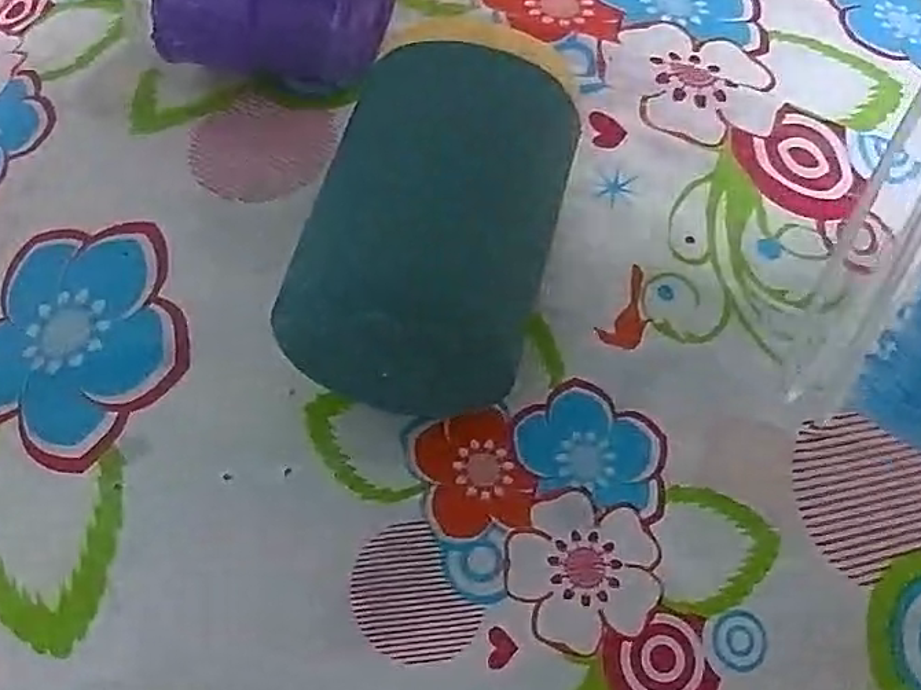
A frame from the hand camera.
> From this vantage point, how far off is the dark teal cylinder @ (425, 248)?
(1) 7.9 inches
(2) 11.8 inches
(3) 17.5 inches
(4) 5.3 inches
(1)
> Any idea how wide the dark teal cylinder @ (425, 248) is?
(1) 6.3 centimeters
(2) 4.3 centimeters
(1)
